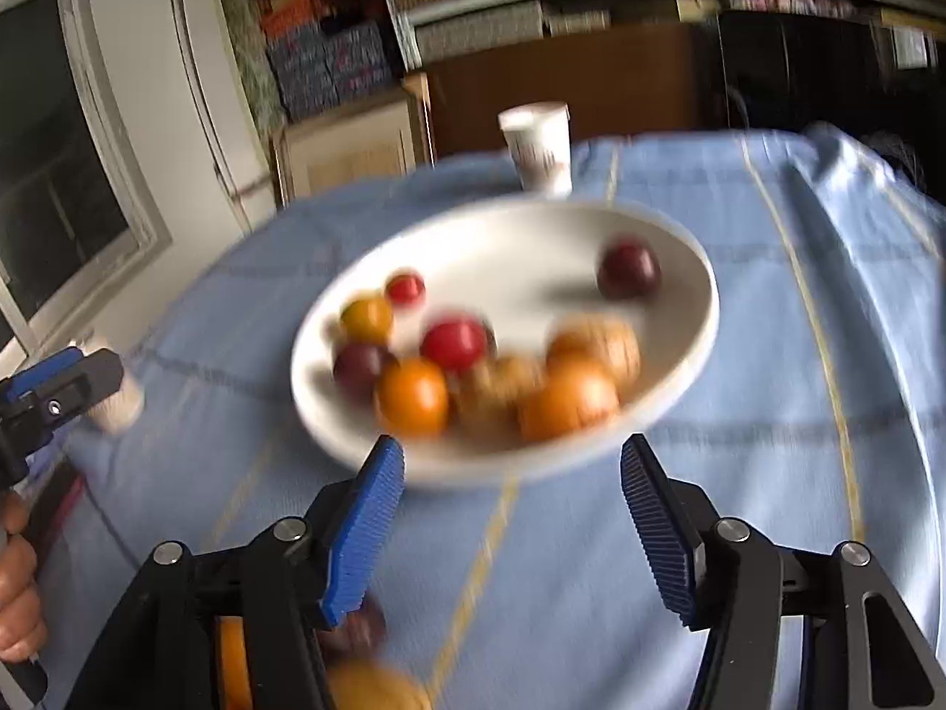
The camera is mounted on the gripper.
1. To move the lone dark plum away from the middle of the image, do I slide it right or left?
right
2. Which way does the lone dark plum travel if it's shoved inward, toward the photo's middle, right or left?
left
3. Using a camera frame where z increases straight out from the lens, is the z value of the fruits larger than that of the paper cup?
no
